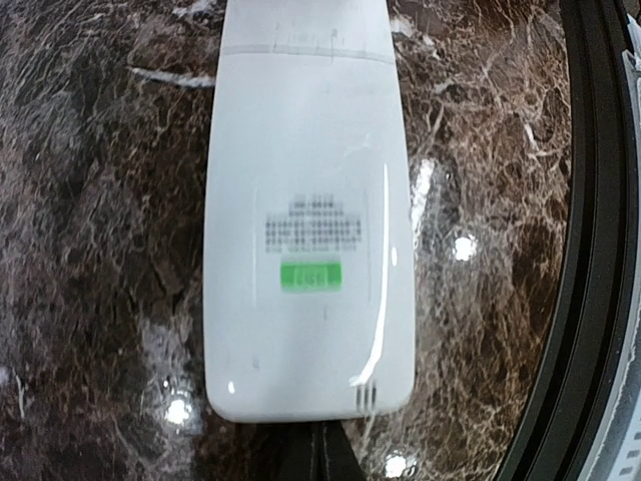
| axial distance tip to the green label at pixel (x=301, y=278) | 1 cm. |
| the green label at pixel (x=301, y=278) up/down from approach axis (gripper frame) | Up 5 cm. |
